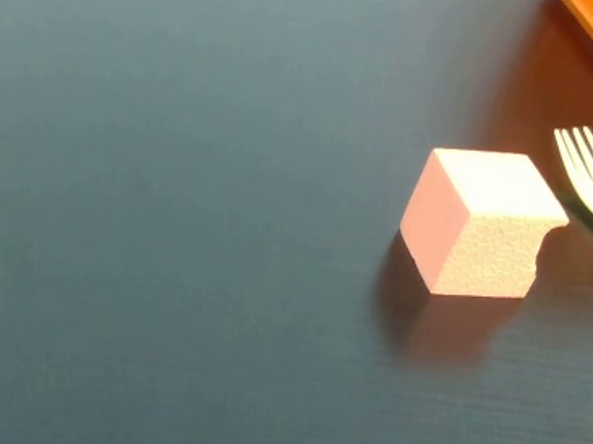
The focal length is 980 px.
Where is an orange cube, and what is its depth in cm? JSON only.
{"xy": [482, 211], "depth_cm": 32.9}
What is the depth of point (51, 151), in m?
0.38
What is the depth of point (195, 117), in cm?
41.5
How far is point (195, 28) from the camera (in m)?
0.48
